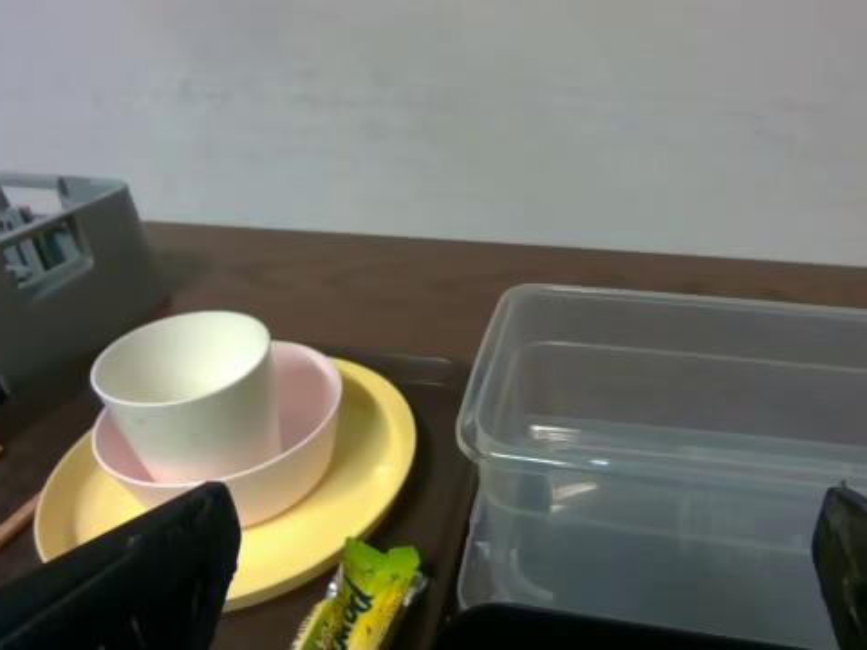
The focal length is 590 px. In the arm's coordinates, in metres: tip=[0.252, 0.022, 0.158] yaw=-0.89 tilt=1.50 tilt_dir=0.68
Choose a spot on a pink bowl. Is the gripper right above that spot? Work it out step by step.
Pink bowl: at (268, 486)
Where the gripper would land: below the image
Offset right in the image: about -0.123 m
Offset up in the image: about 0.141 m
Image right, in the arm's axes = (cos(yaw), sin(yaw)) = (cos(-0.89), sin(-0.89)) = (0.629, -0.777)
Image up, in the arm's axes = (-sin(yaw), cos(yaw)) = (0.777, 0.629)
Move = offset right * image right + offset up * image up = -0.123 * (0.629, -0.777) + 0.141 * (0.777, 0.629) = (0.032, 0.184) m
Target = tip + move = (0.252, 0.022) + (0.032, 0.184) = (0.284, 0.206) m
Length of the move = sqrt(0.032^2 + 0.184^2) = 0.187 m
Lined up (within 0.02 m)? 0.187 >= 0.02, so no
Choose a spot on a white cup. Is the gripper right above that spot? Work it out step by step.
White cup: at (181, 378)
Where the gripper would land: below the image
Offset right in the image: about -0.170 m
Offset up in the image: about 0.174 m
Image right, in the arm's axes = (cos(yaw), sin(yaw)) = (cos(-0.89), sin(-0.89)) = (0.629, -0.777)
Image up, in the arm's axes = (-sin(yaw), cos(yaw)) = (0.777, 0.629)
Move = offset right * image right + offset up * image up = -0.170 * (0.629, -0.777) + 0.174 * (0.777, 0.629) = (0.028, 0.242) m
Target = tip + move = (0.252, 0.022) + (0.028, 0.242) = (0.280, 0.264) m
Length of the move = sqrt(0.028^2 + 0.242^2) = 0.244 m
Lined up (within 0.02 m)? 0.244 >= 0.02, so no
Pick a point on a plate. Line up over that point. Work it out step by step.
Plate: at (293, 544)
Where the gripper would land: below the image
Offset right in the image: about -0.113 m
Offset up in the image: about 0.130 m
Image right, in the arm's axes = (cos(yaw), sin(yaw)) = (cos(-0.89), sin(-0.89)) = (0.629, -0.777)
Image up, in the arm's axes = (-sin(yaw), cos(yaw)) = (0.777, 0.629)
Move = offset right * image right + offset up * image up = -0.113 * (0.629, -0.777) + 0.130 * (0.777, 0.629) = (0.030, 0.170) m
Target = tip + move = (0.252, 0.022) + (0.030, 0.170) = (0.282, 0.192) m
Length of the move = sqrt(0.030^2 + 0.170^2) = 0.173 m
Lined up to begin with (within 0.02 m)? 0.173 >= 0.02, so no
